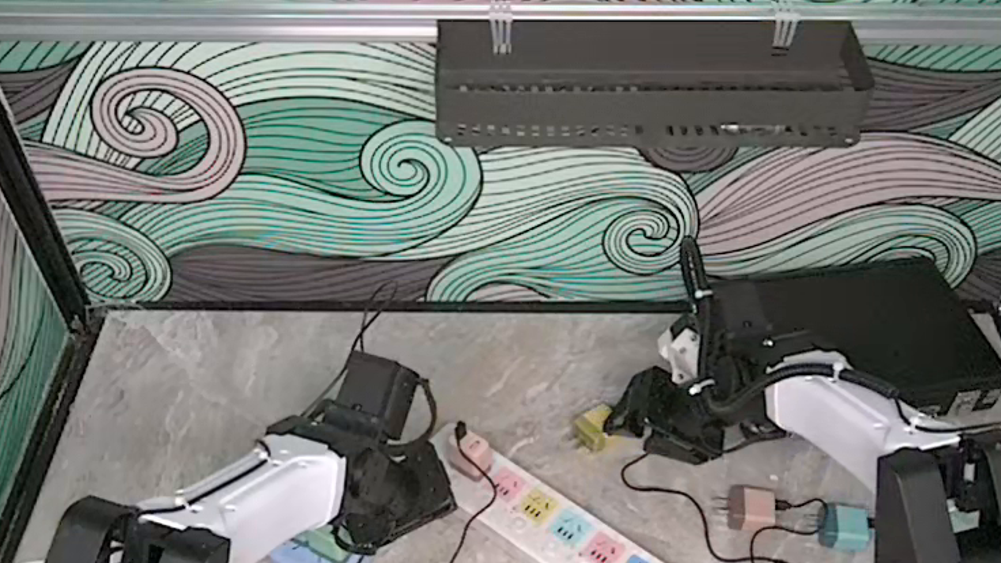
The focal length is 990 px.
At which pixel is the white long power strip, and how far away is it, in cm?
(552, 540), 98.9 cm
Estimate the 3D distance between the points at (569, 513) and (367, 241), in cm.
43.1
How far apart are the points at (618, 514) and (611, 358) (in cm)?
22.5
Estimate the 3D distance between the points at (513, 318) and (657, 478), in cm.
29.9
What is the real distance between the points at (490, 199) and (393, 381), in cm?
41.8
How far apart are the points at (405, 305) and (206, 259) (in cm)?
25.1
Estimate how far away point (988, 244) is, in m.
1.22
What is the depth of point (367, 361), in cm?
80.6
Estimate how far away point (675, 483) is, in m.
1.07
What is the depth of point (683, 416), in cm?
95.3
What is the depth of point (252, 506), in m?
0.60
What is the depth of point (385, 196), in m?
1.16
